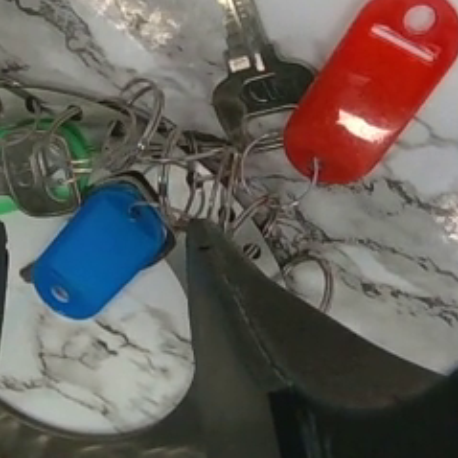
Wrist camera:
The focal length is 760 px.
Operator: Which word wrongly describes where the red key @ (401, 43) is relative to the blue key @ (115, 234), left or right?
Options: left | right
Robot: left
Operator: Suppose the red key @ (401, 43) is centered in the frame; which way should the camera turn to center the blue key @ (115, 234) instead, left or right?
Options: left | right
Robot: left
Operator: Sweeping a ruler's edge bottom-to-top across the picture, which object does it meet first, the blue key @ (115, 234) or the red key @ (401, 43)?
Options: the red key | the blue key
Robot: the blue key
